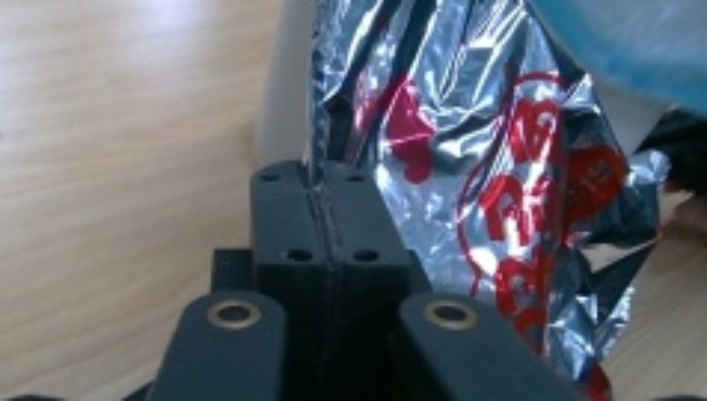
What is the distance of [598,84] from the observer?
0.835ft

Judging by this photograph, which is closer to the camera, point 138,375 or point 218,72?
point 138,375

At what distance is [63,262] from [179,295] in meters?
0.05

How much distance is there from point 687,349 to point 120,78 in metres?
0.35

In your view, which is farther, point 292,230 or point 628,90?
point 628,90

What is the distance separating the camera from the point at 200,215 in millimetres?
320

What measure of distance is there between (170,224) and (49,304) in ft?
0.24

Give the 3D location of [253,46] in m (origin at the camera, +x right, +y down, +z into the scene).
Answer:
(-0.075, -0.114, 0.476)

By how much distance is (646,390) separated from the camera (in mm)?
320

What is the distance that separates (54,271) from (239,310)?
0.22 meters

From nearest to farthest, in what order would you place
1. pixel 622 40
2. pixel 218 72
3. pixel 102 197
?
pixel 622 40
pixel 102 197
pixel 218 72

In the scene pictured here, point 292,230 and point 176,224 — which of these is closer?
point 292,230

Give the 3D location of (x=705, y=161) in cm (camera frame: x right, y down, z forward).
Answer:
(18.9, -2.0, 38.0)

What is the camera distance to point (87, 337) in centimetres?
24.6

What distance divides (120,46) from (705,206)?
374 millimetres

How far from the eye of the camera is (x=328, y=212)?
0.338 feet

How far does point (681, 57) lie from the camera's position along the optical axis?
0.24 m

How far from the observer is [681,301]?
0.38m

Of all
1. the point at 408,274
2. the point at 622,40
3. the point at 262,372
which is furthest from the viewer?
the point at 622,40

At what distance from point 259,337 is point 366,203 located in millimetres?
41

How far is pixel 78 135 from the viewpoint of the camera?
13.41 inches

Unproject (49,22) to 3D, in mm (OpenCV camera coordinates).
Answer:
(-209, -123, 423)

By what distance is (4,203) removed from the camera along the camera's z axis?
28.6 cm
